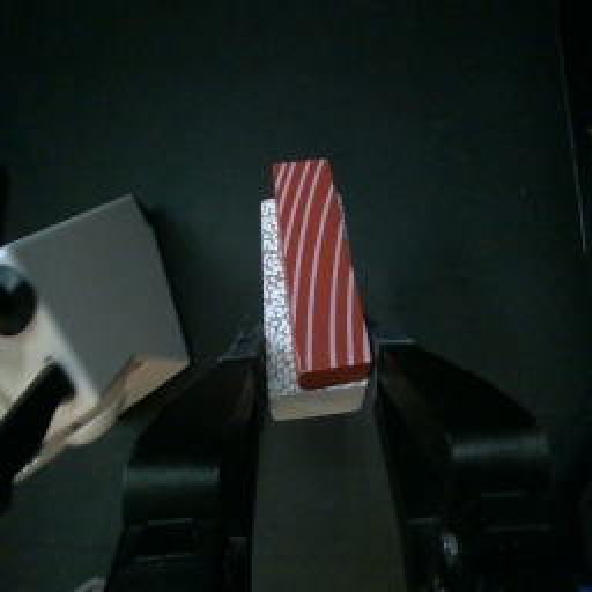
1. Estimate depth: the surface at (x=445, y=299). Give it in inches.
8.7 inches
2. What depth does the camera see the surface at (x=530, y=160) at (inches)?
8.7 inches
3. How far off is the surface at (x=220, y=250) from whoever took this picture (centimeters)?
26.9 centimeters
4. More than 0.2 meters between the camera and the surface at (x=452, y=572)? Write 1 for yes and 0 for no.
0
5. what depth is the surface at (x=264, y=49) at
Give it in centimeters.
28.3 centimeters
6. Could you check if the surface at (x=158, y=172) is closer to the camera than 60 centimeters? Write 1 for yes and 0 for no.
1
